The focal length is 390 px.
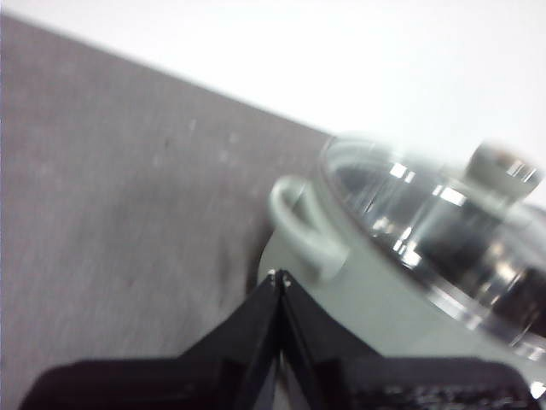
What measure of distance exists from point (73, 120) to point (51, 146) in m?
0.073

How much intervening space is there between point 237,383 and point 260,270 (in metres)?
0.263

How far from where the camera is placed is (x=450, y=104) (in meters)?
0.817

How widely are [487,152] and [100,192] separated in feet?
1.108

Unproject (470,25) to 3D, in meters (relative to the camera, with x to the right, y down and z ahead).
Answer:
(0.355, -0.335, 0.723)

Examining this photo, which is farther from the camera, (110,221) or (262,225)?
(262,225)

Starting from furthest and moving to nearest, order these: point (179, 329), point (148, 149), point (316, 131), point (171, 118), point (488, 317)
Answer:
point (316, 131), point (171, 118), point (148, 149), point (179, 329), point (488, 317)

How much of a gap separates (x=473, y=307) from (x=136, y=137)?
429 millimetres

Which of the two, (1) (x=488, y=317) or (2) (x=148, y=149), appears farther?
(2) (x=148, y=149)

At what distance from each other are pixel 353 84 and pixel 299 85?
0.108 metres

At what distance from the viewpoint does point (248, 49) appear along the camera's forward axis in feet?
2.335

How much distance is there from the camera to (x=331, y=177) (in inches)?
10.37

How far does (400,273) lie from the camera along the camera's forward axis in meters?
0.211

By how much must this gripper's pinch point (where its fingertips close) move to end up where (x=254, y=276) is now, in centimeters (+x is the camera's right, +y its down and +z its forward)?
(-2.4, 4.1, 23.8)

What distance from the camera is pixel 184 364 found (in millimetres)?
56

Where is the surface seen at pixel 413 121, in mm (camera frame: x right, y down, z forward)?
(287, -180, 833)

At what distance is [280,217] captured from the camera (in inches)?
9.21

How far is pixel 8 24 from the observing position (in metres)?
0.618

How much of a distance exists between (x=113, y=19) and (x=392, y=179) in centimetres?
56.4

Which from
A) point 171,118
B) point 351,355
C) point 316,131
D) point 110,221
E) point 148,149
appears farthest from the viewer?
point 316,131

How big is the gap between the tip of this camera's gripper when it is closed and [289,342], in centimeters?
3.4

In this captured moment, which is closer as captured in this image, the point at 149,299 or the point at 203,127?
the point at 149,299

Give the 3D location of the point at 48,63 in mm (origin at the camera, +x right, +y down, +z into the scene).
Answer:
(-335, -206, 563)

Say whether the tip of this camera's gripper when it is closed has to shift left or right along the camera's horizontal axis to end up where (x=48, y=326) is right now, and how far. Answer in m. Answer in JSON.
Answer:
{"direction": "left", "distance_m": 0.150}

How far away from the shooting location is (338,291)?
0.236 meters

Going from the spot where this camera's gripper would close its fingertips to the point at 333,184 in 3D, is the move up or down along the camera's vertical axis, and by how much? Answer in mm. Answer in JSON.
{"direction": "up", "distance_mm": 41}

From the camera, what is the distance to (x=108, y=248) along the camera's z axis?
326 millimetres
